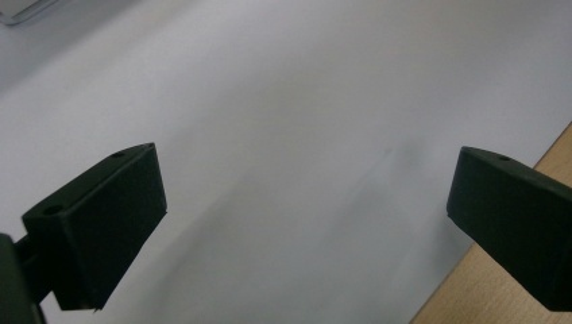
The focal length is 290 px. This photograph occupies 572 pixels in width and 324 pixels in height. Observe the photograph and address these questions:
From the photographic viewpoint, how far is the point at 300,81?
142mm

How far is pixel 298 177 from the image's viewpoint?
0.404ft

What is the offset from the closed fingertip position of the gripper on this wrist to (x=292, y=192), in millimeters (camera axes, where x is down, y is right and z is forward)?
(10, -7, 9)

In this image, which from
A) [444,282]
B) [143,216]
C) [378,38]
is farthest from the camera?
[378,38]

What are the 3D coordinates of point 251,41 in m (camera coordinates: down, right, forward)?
(-0.064, -0.018, 0.154)

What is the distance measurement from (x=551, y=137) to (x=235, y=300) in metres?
0.144

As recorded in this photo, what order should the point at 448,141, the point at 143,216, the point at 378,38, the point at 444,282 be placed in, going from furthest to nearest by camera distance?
the point at 378,38
the point at 448,141
the point at 444,282
the point at 143,216

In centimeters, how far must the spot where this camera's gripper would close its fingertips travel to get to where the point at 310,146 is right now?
1.9

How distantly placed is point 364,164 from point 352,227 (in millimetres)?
27

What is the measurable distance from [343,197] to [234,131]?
0.057 m

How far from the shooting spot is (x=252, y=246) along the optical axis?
114 millimetres

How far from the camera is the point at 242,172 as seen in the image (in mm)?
126

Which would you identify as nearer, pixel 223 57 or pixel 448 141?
pixel 448 141

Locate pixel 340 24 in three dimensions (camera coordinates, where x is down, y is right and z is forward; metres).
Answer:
(-0.072, 0.029, 0.154)

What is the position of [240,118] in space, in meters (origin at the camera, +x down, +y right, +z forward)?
(-0.021, -0.021, 0.136)

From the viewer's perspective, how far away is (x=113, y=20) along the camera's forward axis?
0.552ft

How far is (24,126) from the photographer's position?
0.145m

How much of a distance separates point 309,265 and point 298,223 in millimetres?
16

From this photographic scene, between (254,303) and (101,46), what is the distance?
157 mm

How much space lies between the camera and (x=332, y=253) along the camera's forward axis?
4.34 inches

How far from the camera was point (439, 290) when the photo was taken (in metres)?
0.103

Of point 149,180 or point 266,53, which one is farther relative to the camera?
point 266,53

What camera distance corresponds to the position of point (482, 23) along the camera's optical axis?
5.76 inches

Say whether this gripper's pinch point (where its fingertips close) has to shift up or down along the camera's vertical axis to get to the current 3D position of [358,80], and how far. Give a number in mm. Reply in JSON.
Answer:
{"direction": "up", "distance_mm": 41}

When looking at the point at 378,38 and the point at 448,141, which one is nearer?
the point at 448,141

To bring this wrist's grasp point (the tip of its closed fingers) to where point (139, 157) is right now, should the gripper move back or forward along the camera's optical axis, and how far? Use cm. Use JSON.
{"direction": "back", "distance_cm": 3.5}

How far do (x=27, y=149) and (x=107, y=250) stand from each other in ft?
0.381
